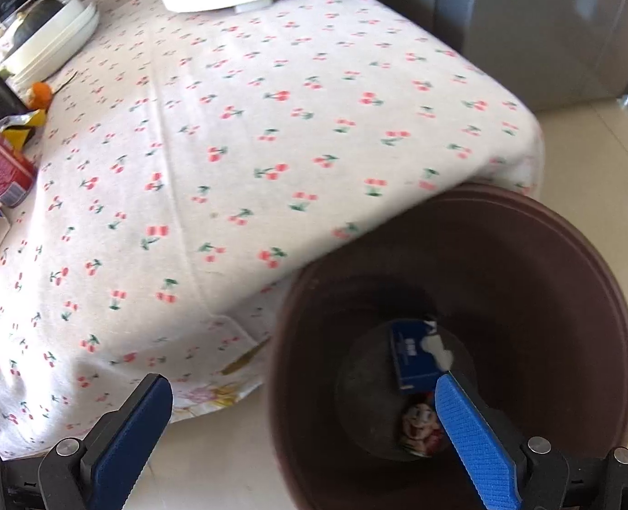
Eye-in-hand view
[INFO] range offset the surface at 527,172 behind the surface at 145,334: 4.5cm
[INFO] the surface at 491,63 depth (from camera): 38.4cm
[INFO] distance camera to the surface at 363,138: 19.4cm
